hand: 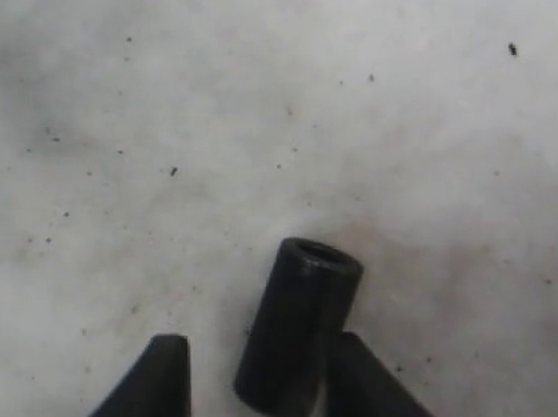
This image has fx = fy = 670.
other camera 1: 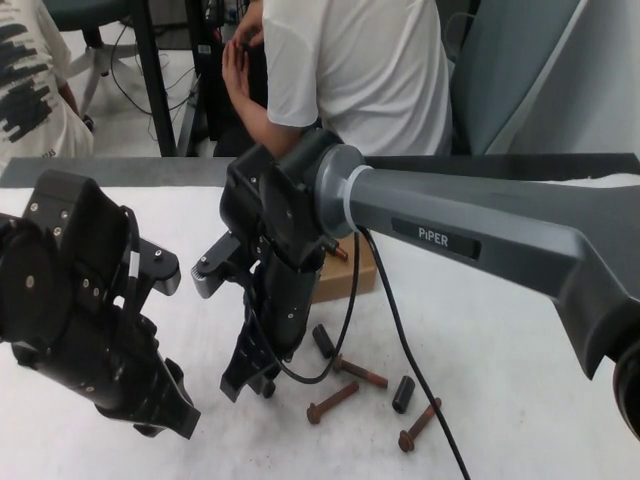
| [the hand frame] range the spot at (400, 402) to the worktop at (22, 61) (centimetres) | 10.6 |
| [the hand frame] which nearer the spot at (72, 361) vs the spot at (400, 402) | spot at (400, 402) |
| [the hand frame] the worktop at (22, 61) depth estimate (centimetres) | 14.5 |
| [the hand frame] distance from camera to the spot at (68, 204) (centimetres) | 14.8 |
